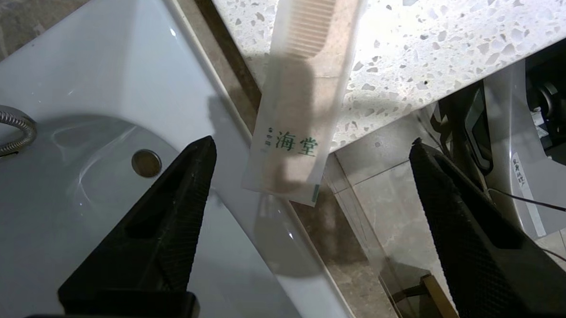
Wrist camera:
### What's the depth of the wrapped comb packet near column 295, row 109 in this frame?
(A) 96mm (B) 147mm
B

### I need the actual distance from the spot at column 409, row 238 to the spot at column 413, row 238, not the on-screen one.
16mm.

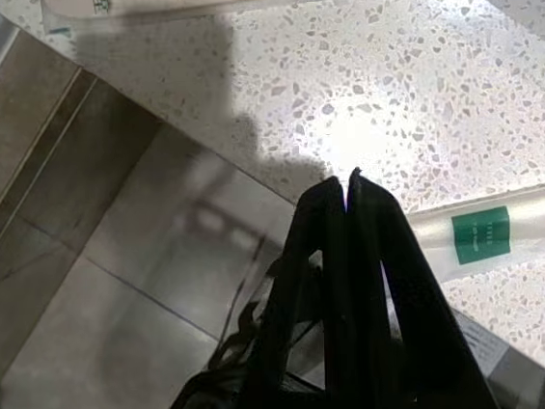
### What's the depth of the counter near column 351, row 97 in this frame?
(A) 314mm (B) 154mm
A

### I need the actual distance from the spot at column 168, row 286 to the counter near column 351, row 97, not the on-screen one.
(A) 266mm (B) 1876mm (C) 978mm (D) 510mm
C

